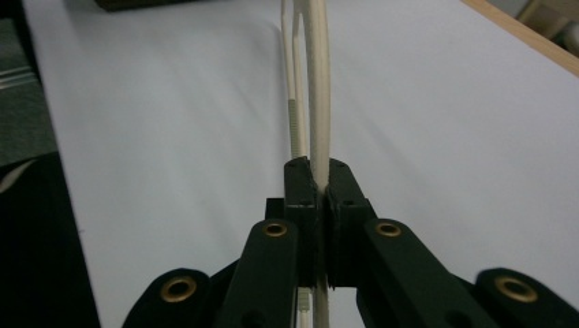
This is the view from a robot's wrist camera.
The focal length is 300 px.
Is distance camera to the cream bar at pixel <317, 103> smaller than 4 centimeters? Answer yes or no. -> no
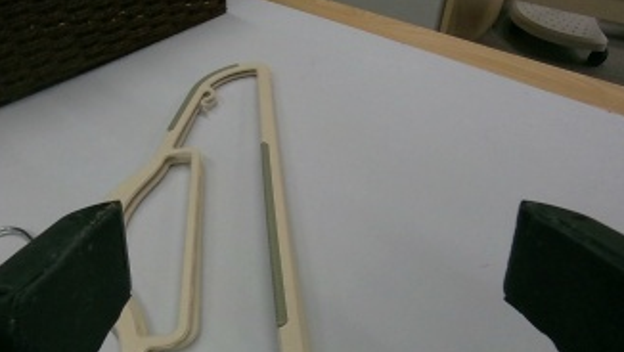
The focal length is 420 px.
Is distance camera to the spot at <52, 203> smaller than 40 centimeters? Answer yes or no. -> yes
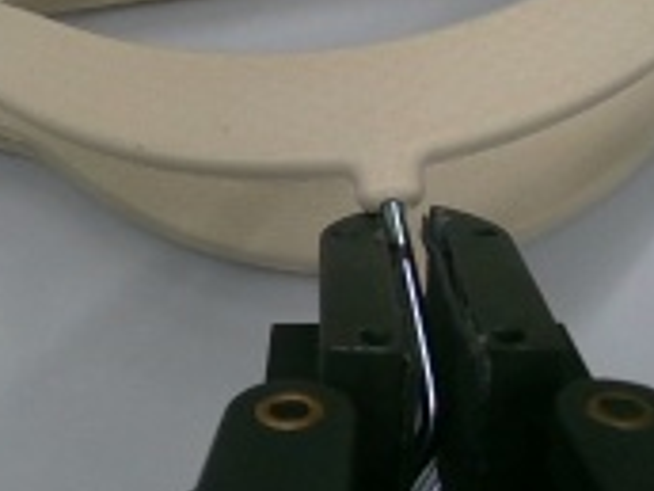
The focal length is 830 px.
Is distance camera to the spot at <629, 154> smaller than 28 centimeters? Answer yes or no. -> yes
